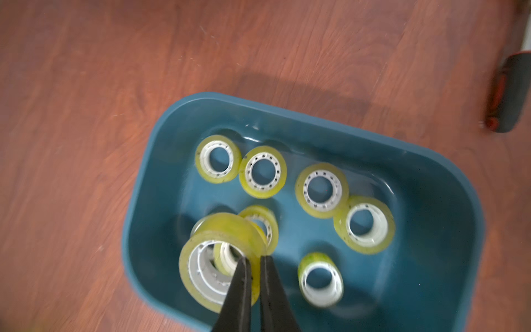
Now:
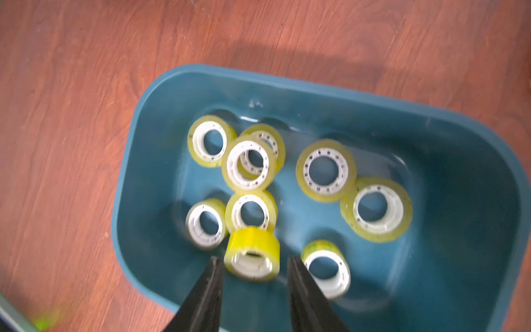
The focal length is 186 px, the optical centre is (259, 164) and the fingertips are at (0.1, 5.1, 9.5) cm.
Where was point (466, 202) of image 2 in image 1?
[436, 220]
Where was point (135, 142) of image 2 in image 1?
[151, 157]
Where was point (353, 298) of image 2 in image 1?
[345, 306]
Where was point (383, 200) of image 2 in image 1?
[370, 217]
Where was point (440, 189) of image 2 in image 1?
[416, 209]
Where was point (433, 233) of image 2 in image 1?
[411, 246]
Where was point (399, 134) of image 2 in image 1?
[384, 161]
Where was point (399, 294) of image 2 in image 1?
[384, 301]
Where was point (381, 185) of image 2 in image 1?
[368, 203]
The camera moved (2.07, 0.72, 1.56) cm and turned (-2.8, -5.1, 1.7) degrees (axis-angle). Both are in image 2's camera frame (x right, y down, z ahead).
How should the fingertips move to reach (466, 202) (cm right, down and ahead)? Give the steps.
In image 1: (436, 220)
Lens distortion: small
Corrected for the turn = (436, 220) rotated by (2.8, 5.1, -1.7) degrees = (469, 209)
Shift in y = 209 - 202 = 7 px, too small to triangulate
Depth by eye: about 11.8 cm
Right of the camera = (x - centre x) * depth / focal length = (466 - 259) * 11.8 / 186 = 13.1 cm
Down from the camera = (y - centre y) * depth / focal length = (202 - 164) * 11.8 / 186 = 2.4 cm
From the fingertips = (right, down, depth) - fingertips = (13.1, 2.4, 11.8) - (0.1, 5.1, 9.5) = (13.0, -2.7, 2.3) cm
Is that point where the fingertips would close? no
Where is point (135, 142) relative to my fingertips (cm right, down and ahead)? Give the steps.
In image 1: (151, 157)
Lens distortion: small
Corrected for the turn = (151, 157) rotated by (2.8, 5.1, -1.7) degrees = (172, 151)
Shift in x = 172 - 135 = 37 px
Pixels from centre = 172 - 259 = -87 px
Depth = (focal length * move right - pixels from centre * move ahead) / shift = (186 * 2.07 - (-87) * 1.56) / 37 = (385.02 - (-135.72)) / 37 = 520.74 / 37 = 14.1 cm
Right of the camera: about -9.3 cm
Down from the camera: about -1.5 cm
From the fingertips = (right, down, depth) - fingertips = (-9.3, -1.5, 14.1) - (0.1, 5.1, 9.5) = (-9.4, -6.6, 4.6) cm
Is that point where the fingertips would close? no
